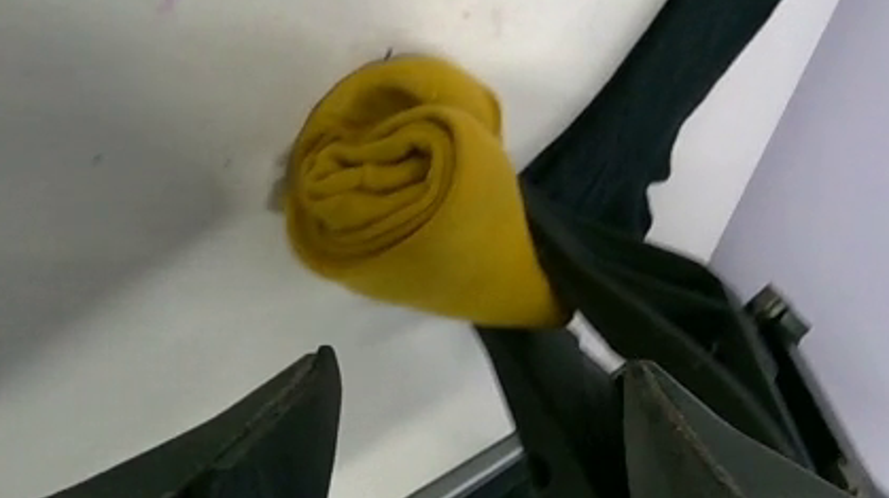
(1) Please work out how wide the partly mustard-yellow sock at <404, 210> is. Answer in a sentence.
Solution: It's about 2.1 inches across.
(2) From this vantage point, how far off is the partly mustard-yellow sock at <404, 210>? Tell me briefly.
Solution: About 6.6 inches from the camera.
